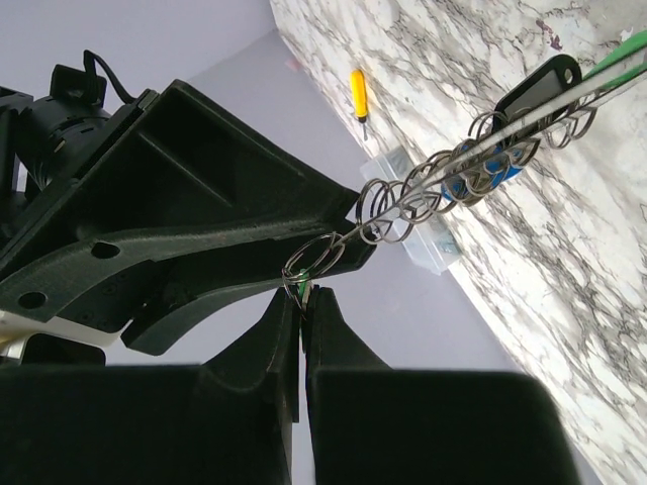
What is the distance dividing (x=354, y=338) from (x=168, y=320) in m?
0.112

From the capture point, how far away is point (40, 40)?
0.665 m

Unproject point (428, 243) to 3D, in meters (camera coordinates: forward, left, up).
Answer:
(0.610, -0.156, 0.007)

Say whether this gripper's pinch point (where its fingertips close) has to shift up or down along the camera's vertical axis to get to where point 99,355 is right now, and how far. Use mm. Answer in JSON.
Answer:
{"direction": "down", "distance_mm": 36}

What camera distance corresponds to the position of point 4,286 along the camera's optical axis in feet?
0.427

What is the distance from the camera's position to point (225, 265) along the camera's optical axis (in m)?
0.164

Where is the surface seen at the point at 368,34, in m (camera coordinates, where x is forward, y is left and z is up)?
(0.479, -0.051, 0.259)

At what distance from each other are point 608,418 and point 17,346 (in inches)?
22.68

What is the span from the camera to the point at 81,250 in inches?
5.06

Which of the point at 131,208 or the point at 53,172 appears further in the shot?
the point at 53,172

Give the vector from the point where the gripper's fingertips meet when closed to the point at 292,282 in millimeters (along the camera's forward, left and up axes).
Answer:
(-9, 5, 6)

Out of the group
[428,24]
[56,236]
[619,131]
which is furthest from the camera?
[428,24]

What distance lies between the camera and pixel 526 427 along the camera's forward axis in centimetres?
3.1

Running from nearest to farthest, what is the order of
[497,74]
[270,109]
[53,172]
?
[53,172] → [497,74] → [270,109]

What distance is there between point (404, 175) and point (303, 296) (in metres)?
0.482

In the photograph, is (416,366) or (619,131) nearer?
(619,131)

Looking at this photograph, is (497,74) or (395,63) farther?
(395,63)

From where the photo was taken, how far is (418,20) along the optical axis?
370mm

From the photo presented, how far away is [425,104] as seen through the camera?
0.448 m

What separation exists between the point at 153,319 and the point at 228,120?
9.5 centimetres

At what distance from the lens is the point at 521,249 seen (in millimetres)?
431

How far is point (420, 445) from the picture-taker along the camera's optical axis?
3.0 cm

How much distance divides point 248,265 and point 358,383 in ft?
0.429

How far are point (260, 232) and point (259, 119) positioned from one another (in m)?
0.774

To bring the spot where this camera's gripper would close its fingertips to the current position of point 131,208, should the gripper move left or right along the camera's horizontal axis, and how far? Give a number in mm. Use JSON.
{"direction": "left", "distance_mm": 67}

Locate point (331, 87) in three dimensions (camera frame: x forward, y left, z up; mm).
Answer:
(742, -8, 301)

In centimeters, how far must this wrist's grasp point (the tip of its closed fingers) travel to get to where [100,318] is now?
9.8
